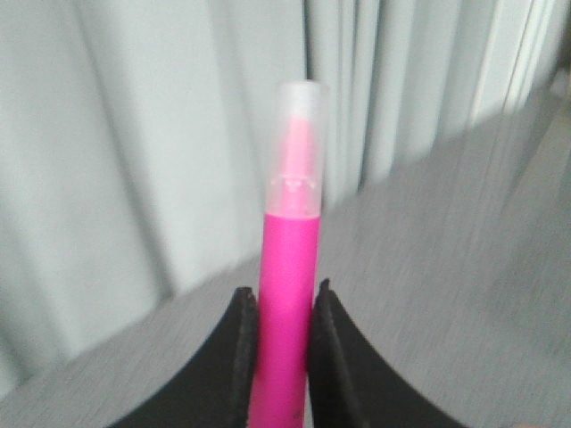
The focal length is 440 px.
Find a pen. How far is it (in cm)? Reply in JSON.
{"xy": [294, 186], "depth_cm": 10.7}
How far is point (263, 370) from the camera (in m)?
0.103
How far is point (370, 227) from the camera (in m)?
0.571
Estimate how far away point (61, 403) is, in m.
0.371
